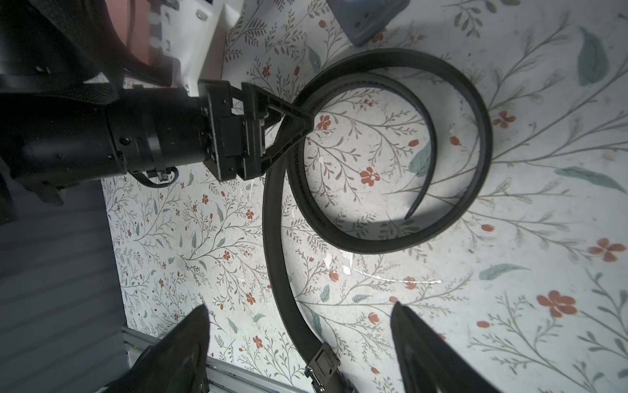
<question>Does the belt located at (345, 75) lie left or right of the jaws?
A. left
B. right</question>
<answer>B</answer>
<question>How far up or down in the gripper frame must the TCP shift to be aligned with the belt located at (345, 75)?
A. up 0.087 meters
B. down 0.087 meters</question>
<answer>A</answer>
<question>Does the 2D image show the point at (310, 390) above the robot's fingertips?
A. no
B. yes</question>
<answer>A</answer>
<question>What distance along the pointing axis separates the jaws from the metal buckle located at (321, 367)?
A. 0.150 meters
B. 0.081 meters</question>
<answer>B</answer>
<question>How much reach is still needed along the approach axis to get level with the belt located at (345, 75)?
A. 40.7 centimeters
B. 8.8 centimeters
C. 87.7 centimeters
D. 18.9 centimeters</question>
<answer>D</answer>
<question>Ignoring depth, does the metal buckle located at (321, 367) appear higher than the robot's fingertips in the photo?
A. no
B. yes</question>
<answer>A</answer>
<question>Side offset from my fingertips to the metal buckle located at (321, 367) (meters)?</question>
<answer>right 0.018 meters</answer>
